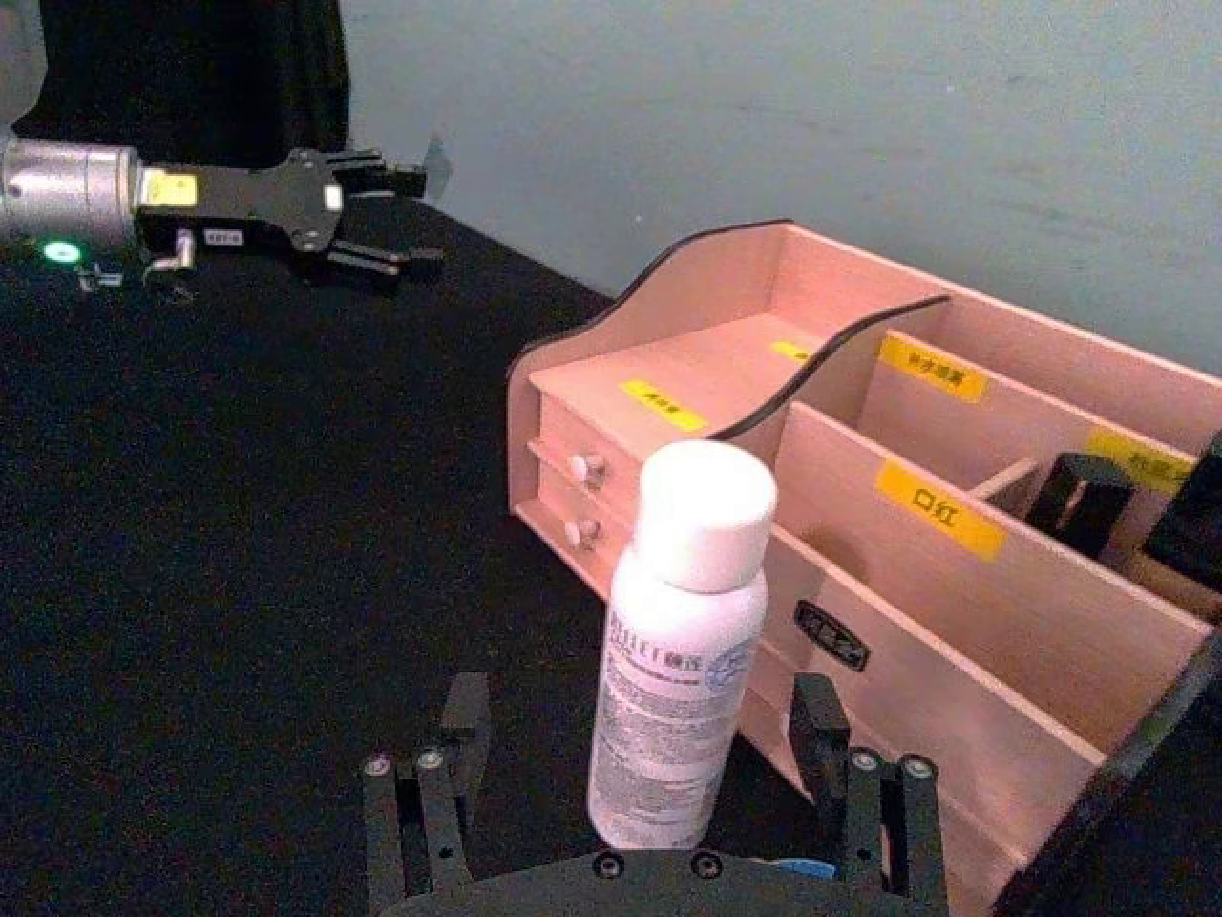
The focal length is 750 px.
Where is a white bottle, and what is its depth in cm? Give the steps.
Position in the image: (690, 593)
Edges: (603, 634), (750, 658)
Apparent span = √((750 - 603)² + (658 - 634)²) = 149 px
Actual span ≈ 4.1 cm
Distance from the camera = focal length · actual span / apparent span = 750 · 4.1 / 149 = 20.6 cm
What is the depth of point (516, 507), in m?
0.402
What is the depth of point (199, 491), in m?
0.400
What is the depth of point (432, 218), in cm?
84.1
